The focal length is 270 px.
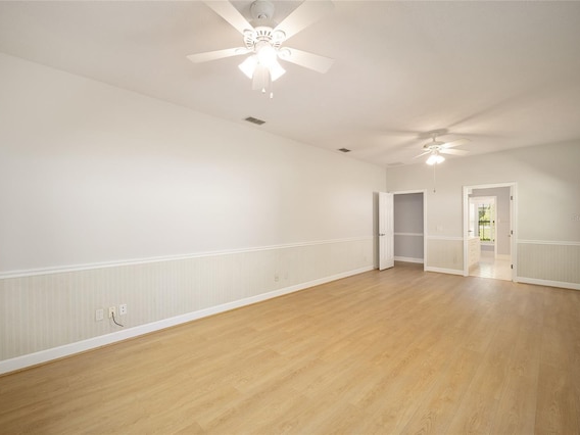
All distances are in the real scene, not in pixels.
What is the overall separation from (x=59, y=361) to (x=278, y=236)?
10.6 feet

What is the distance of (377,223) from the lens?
756 cm

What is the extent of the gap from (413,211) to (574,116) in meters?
4.87

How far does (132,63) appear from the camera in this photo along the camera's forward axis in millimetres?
2601

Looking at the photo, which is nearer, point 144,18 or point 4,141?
point 144,18

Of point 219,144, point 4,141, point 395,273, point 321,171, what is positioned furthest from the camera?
point 395,273

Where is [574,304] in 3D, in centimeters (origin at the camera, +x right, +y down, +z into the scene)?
(451, 139, 446)

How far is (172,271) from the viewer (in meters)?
3.45

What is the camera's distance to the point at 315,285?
5.54m

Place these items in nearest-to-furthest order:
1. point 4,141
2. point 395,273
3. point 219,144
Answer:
point 4,141 → point 219,144 → point 395,273

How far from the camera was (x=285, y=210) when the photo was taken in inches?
195

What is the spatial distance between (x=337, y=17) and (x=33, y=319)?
374 cm

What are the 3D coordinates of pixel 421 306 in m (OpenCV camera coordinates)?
(2.05, 1.40, 4.32)

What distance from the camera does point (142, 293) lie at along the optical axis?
320 centimetres

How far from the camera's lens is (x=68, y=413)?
1.91 metres

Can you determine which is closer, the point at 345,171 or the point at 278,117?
the point at 278,117

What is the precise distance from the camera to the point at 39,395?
209cm

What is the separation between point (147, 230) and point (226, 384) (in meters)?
1.98

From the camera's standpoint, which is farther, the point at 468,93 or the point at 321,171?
the point at 321,171

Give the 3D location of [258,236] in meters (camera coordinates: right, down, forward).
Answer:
(-0.52, 0.31, 4.51)

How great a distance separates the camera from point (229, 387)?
7.33ft

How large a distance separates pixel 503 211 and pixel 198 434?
453 inches

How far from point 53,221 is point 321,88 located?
3.13 meters
